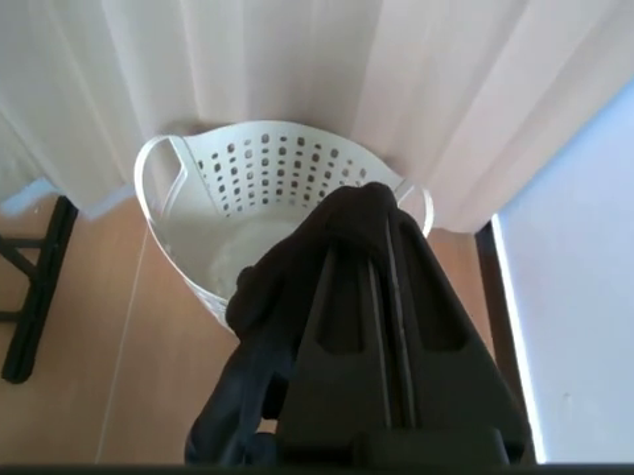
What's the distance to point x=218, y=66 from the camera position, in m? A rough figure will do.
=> roughly 0.69 meters
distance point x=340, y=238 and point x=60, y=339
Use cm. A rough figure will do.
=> roughly 96 centimeters
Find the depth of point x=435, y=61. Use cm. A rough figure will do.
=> roughly 64 centimeters
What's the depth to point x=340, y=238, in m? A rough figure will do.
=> roughly 0.10 meters
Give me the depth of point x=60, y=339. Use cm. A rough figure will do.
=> roughly 89 centimeters
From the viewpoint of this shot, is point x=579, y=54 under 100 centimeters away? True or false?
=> true
